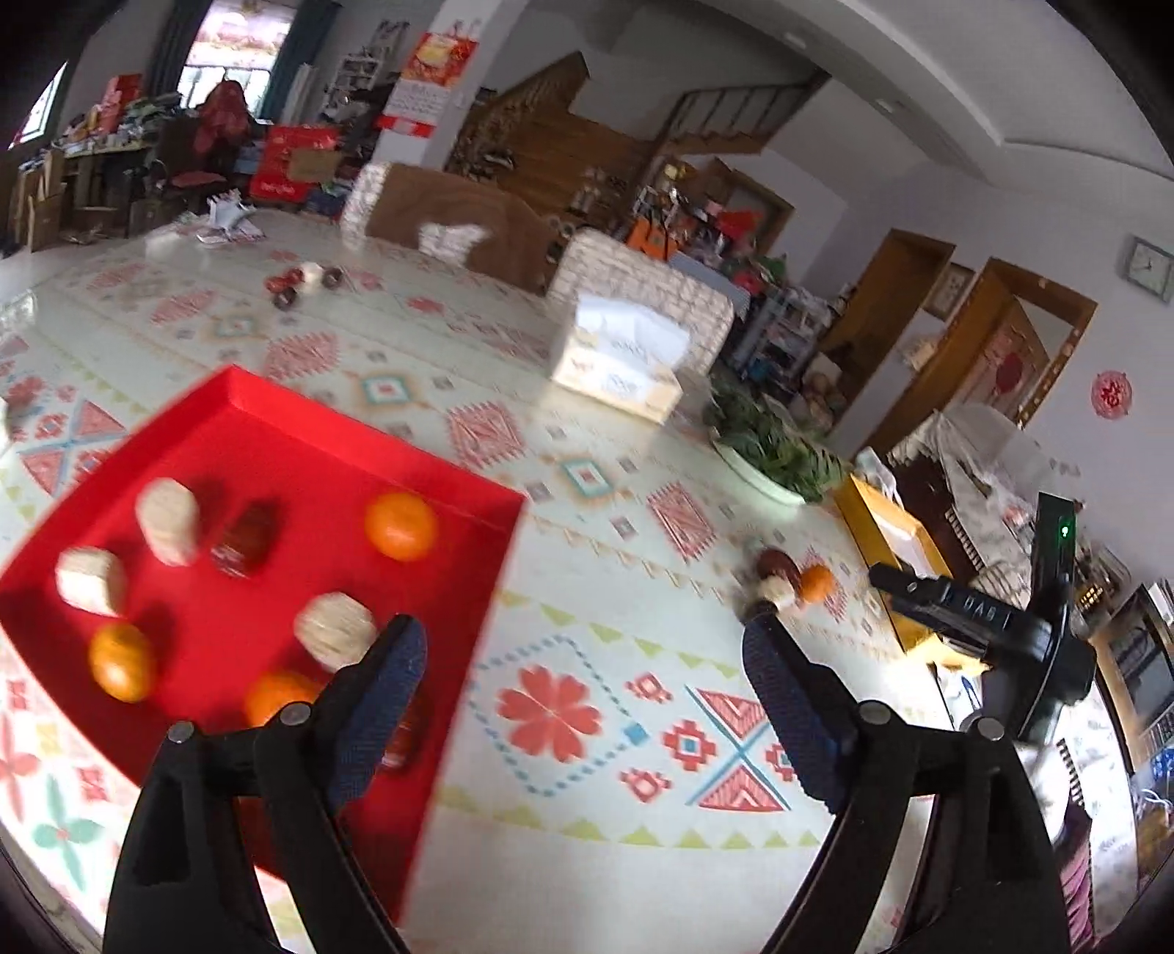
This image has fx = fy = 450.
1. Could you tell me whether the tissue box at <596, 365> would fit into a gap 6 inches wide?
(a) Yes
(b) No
(a) Yes
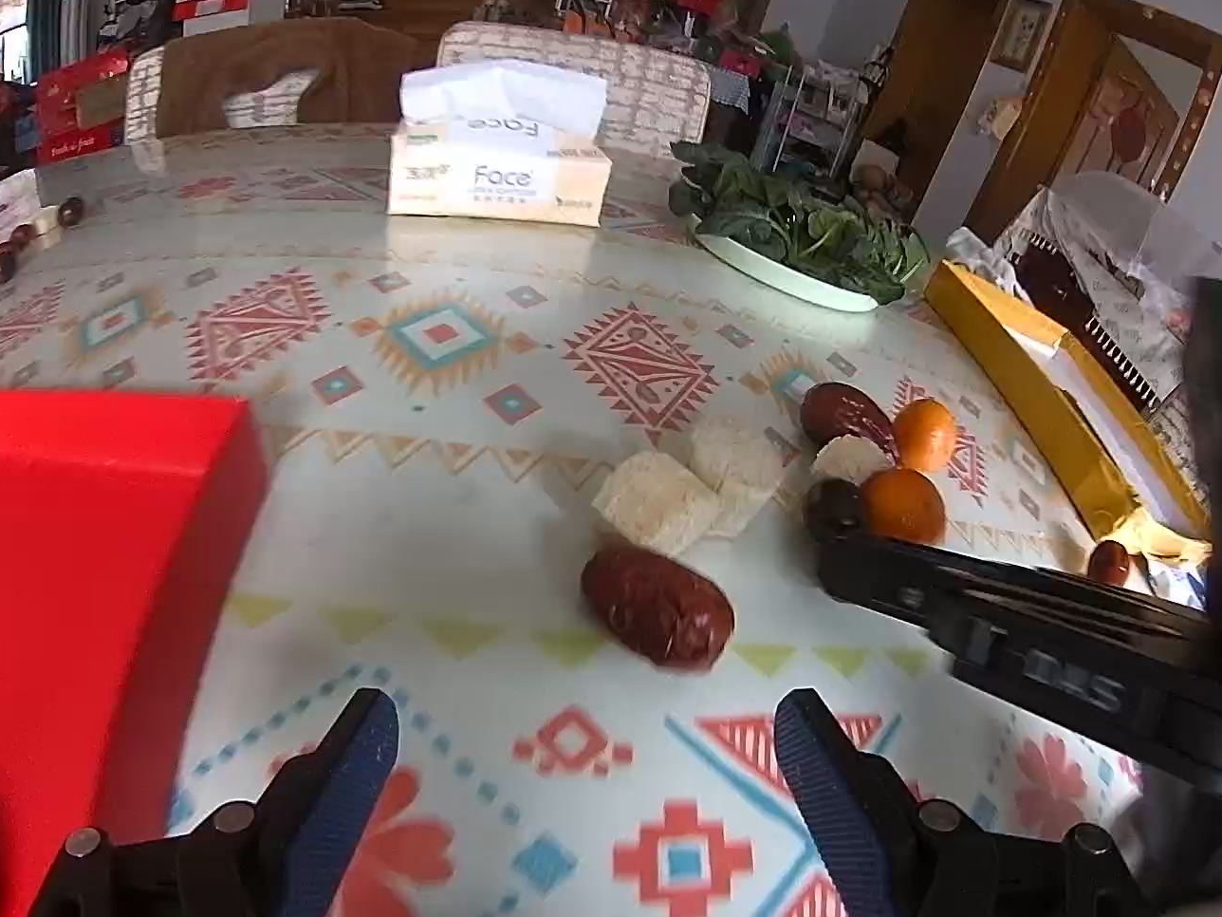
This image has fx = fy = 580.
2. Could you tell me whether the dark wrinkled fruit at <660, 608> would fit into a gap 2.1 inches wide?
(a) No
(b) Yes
(b) Yes
